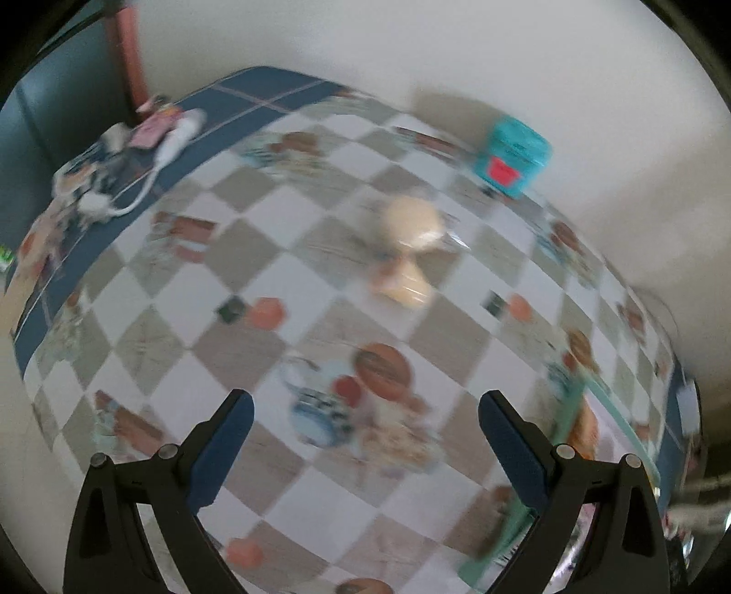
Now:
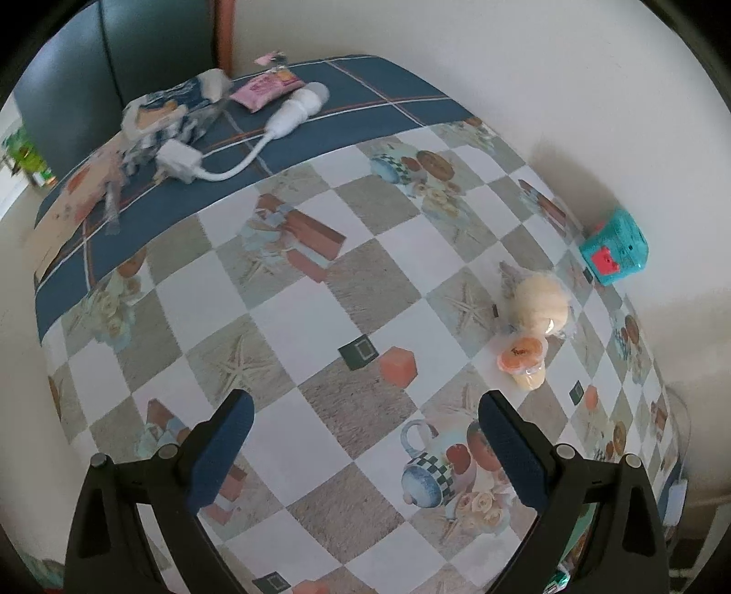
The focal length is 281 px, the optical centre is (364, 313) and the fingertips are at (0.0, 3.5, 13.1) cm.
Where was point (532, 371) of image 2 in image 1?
[408, 284]
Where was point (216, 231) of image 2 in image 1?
[126, 251]
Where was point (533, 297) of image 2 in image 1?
[390, 215]
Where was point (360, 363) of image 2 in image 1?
[233, 318]
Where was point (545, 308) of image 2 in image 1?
[404, 222]
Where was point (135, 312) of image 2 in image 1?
[81, 329]
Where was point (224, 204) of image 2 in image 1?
[130, 229]
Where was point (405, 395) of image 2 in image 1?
[276, 336]
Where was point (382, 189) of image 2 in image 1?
[248, 176]
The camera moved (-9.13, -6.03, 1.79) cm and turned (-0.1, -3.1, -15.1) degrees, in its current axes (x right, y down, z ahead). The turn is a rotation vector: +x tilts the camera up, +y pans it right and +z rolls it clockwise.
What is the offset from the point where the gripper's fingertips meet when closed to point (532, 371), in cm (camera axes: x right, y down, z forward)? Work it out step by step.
Same point in image 1: (408, 284)
Lens distortion: too large to triangulate
Depth ≈ 18.8 cm
Right of the camera ≈ 13.2 cm
Down from the camera ≈ 4.5 cm
From the fingertips = (right, down, depth) - fingertips = (13.2, 4.5, 18.8) - (0.0, 3.5, 13.1) = (13.2, 1.0, 5.7) cm
Between the fingers? no
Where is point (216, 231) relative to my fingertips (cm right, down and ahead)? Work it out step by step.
Same point in image 1: (126, 251)
Lens distortion: too large to triangulate
Depth ≈ 21.5 cm
Right of the camera ≈ -13.0 cm
Down from the camera ≈ -7.3 cm
From the fingertips = (right, down, depth) - fingertips = (-13.0, -7.3, 21.5) - (0.0, 3.5, 13.1) = (-13.0, -10.8, 8.4) cm
Between the fingers? no
